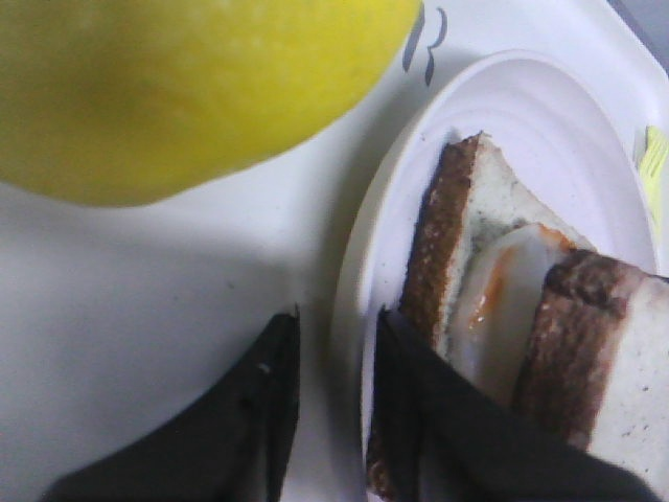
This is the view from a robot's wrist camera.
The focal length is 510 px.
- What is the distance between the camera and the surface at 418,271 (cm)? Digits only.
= 15.5
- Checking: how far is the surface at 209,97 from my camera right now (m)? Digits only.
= 0.069
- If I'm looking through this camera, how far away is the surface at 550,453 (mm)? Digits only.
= 64
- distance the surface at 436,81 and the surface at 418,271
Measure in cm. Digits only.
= 7.3
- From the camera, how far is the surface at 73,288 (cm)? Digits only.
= 10.1
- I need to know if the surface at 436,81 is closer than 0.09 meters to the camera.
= no
